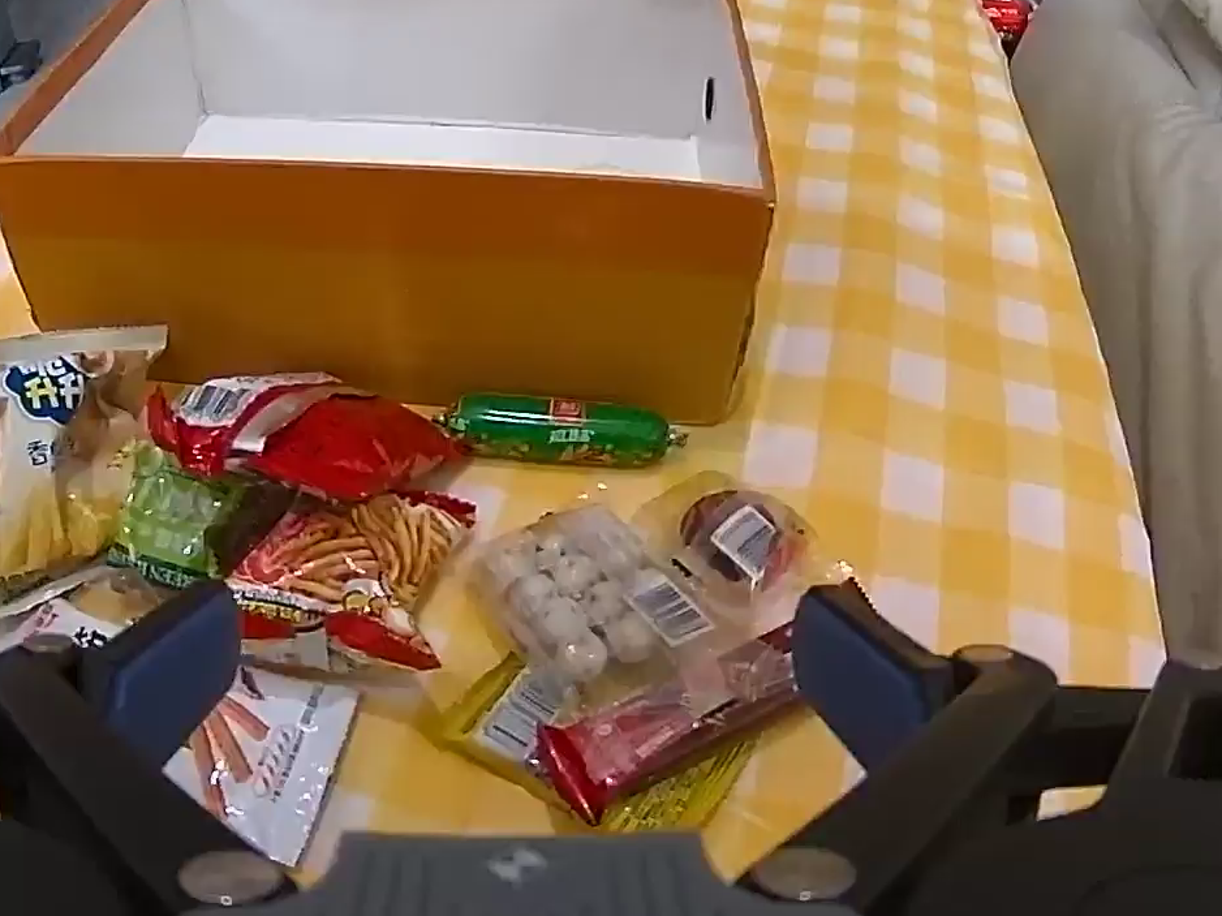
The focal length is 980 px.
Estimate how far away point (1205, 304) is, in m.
0.535
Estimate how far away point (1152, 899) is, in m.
0.047
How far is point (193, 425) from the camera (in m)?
0.297
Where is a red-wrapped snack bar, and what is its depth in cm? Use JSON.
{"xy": [666, 731], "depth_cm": 27.2}
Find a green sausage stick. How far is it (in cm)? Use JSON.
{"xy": [562, 428], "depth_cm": 36.8}
